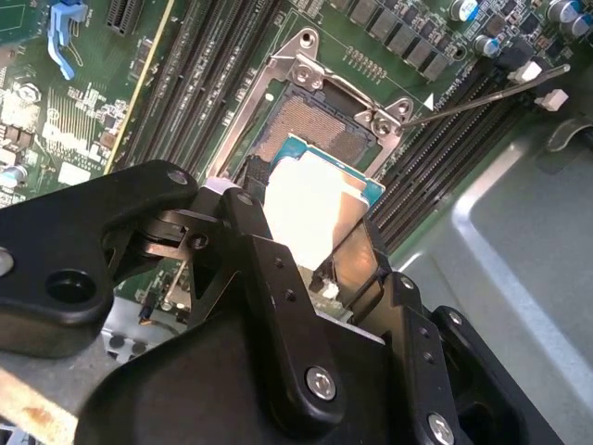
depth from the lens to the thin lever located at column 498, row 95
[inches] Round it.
5

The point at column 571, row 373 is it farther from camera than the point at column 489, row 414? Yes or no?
yes

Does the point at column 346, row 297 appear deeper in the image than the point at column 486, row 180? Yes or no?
no

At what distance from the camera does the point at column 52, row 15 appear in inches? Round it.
5

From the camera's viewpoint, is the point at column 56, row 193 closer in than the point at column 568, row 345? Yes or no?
yes

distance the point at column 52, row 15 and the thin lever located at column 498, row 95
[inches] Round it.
6

